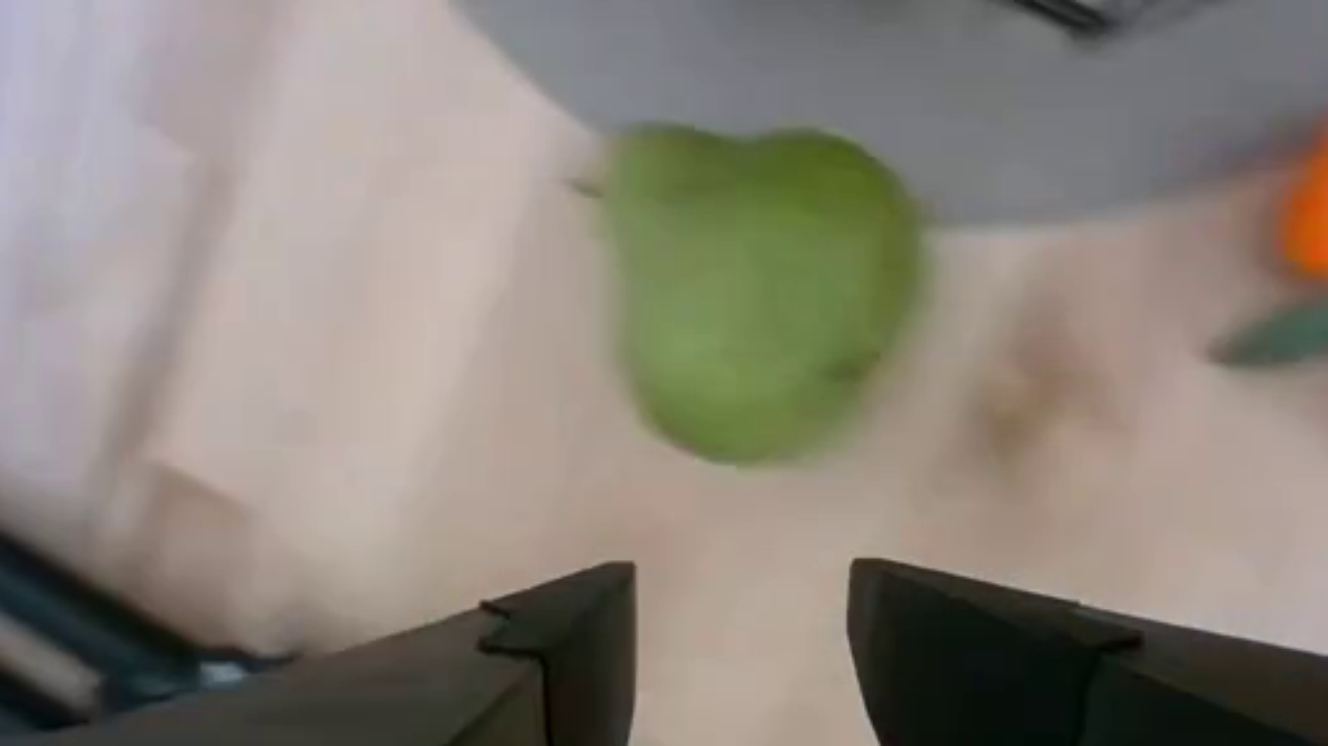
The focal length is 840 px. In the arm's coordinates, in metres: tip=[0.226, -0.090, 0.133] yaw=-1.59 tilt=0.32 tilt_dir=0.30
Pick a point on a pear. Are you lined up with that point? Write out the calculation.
Pear: at (757, 289)
Where the gripper would land: (745, 503)
Error right in the image ≈ 0.004 m
Error up in the image ≈ 0.055 m
Image right, in the arm's axes = (cos(yaw), sin(yaw)) = (cos(-1.59), sin(-1.59)) = (-0.019, -1.000)
Image up, in the arm's axes = (-sin(yaw), cos(yaw)) = (1.000, -0.019)
Move = error right * image right + error up * image up = 0.004 * (-0.019, -1.000) + 0.055 * (1.000, -0.019) = (0.055, -0.005) m
Target = tip + move = (0.226, -0.090) + (0.055, -0.005) = (0.281, -0.095) m
Distance to move = sqrt(0.055^2 + (-0.005)^2) = 0.055 m
Lined up (within 0.02 m)? 0.055 >= 0.02, so no
